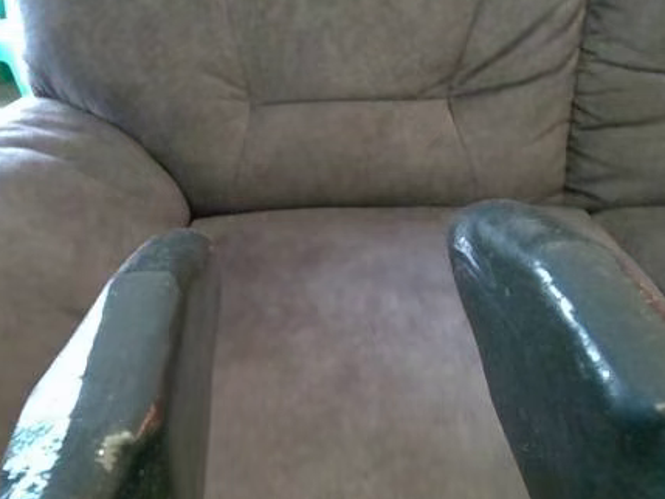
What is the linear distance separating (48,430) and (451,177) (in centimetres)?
69.8

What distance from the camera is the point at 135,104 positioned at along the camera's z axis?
27.85 inches

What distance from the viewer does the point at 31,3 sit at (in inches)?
28.09

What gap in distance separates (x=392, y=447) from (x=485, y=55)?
1.565ft

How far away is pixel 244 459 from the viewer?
1.343 ft

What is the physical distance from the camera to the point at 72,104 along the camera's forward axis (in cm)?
72.9

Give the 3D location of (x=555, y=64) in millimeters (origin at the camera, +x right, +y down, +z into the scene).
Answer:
(245, -206, 726)

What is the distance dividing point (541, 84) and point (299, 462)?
0.523 m

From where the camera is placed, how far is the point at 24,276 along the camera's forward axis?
46.2 centimetres

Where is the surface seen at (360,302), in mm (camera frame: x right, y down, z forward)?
(22, 45, 537)

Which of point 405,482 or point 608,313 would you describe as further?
point 405,482

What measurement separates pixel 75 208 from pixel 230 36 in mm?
270

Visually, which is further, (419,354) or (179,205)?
(179,205)

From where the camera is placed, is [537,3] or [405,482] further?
[537,3]

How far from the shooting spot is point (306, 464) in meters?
0.405

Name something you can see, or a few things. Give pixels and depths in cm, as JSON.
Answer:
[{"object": "seat cushion", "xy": [361, 409], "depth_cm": 43.6}]

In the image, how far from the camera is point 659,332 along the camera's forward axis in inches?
2.54

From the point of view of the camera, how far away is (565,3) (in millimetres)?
715
